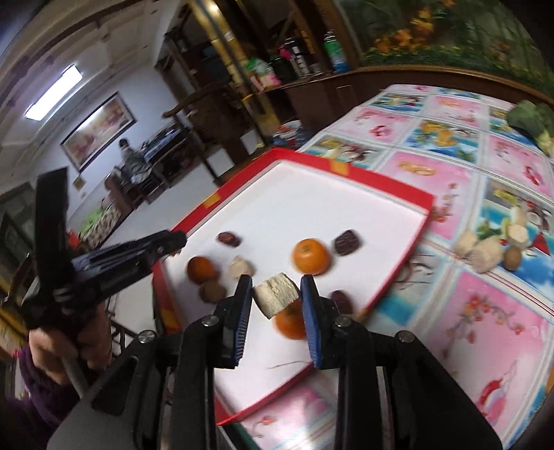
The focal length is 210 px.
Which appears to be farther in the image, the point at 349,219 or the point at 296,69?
the point at 296,69

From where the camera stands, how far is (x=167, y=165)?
3.563 m

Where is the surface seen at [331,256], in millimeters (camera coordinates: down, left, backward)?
(26, -53, -192)

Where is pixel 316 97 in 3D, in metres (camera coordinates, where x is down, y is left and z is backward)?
(-0.940, -0.303, -1.300)

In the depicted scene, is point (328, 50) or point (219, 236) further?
point (328, 50)

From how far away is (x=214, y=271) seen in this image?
0.727 feet

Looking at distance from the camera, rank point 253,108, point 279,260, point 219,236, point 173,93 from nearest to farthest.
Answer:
point 279,260
point 219,236
point 253,108
point 173,93

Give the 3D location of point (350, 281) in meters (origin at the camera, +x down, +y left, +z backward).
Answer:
(0.045, -0.064, -0.166)

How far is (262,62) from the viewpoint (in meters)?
1.488

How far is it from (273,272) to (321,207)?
0.304ft

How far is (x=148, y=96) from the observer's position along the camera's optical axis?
3.522 meters

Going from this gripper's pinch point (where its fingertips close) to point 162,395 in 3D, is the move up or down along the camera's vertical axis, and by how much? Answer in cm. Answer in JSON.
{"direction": "down", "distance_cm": 1.8}

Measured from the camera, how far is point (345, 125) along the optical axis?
0.371m

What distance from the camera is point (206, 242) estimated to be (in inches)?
10.98

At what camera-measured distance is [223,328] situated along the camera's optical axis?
75 millimetres

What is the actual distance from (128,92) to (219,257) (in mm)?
5357

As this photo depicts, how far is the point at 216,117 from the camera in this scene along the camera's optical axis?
1.038 meters

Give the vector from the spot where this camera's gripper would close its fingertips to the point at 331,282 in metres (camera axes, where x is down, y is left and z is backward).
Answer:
(0.010, -0.048, -0.044)

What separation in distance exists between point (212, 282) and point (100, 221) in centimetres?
455.5

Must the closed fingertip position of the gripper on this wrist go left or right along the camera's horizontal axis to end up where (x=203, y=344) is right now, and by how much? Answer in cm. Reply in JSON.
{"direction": "left", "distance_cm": 2.6}

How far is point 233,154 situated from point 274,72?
88.2cm

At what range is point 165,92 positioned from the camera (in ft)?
12.095

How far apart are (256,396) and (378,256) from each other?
156 millimetres

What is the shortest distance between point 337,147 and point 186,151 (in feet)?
13.834

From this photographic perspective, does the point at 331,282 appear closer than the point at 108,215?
Yes

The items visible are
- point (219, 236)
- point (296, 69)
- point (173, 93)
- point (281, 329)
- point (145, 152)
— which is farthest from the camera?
point (173, 93)

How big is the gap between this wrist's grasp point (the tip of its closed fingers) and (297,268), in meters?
0.053
